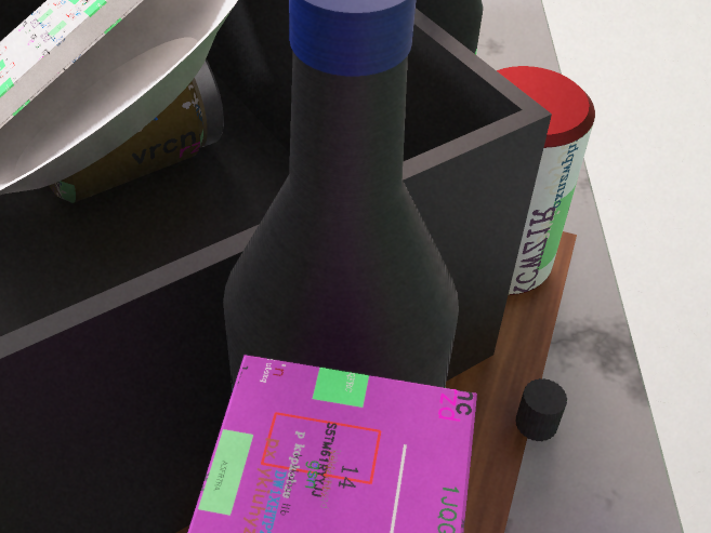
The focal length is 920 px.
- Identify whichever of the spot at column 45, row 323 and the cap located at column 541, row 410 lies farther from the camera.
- the cap located at column 541, row 410
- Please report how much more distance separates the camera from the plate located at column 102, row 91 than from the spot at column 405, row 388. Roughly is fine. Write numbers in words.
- twenty-five centimetres
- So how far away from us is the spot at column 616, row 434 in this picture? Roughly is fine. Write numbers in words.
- forty-nine centimetres
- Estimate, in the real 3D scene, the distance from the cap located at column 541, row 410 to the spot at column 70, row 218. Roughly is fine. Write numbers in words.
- thirty-one centimetres
